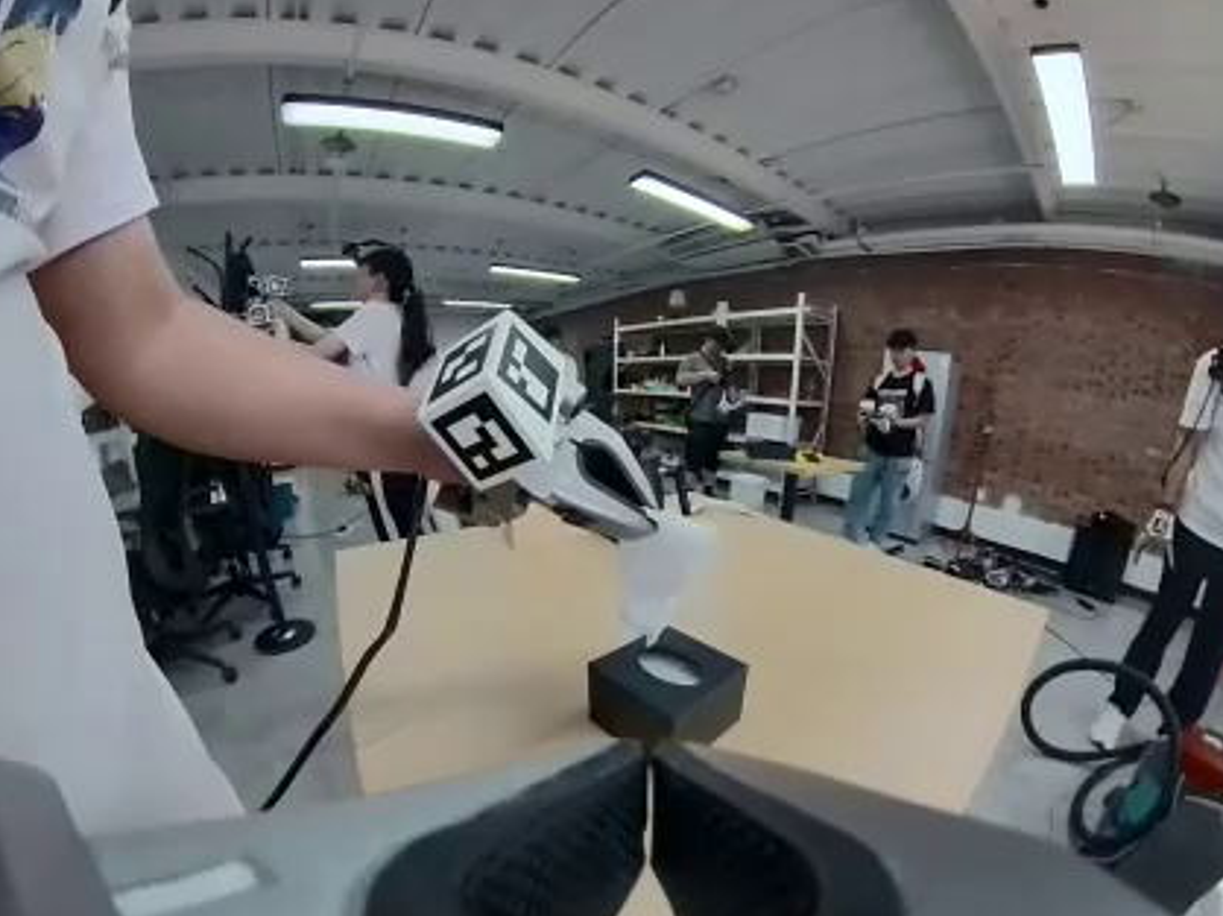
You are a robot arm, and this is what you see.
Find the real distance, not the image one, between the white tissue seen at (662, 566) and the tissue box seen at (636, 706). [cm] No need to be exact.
13 cm

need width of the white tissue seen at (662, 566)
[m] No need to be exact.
0.06 m

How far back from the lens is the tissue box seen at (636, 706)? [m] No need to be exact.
0.37 m

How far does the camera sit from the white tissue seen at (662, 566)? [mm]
358 mm

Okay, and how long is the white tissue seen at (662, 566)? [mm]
100 mm

